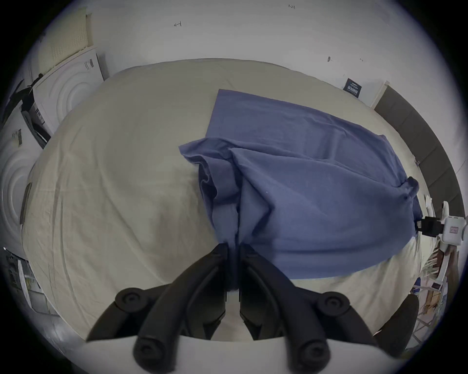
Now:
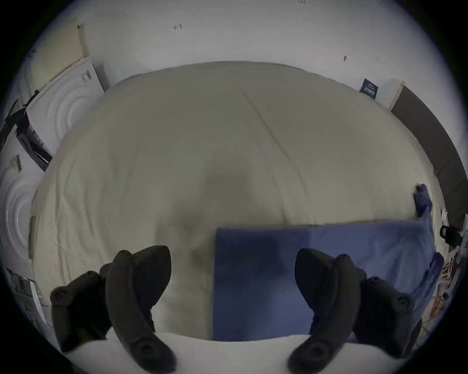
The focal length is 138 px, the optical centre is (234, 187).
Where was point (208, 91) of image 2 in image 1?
[201, 79]
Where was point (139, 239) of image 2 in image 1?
[139, 159]
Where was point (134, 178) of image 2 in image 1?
[140, 127]
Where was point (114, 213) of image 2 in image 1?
[121, 149]
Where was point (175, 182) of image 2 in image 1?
[172, 127]
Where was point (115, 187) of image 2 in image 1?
[124, 134]
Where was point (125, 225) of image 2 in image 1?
[130, 153]
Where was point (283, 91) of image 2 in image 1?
[262, 81]
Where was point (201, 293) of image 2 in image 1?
[180, 189]
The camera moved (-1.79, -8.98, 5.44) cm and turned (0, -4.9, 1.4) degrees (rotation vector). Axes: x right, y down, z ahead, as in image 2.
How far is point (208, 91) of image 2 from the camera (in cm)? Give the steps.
In image 1: (201, 79)
Lens distortion: too large to triangulate
Depth by eye ~ 27.4 cm
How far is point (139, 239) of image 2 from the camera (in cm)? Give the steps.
In image 1: (139, 159)
Lens distortion: too large to triangulate
Depth by eye ~ 11.6 cm
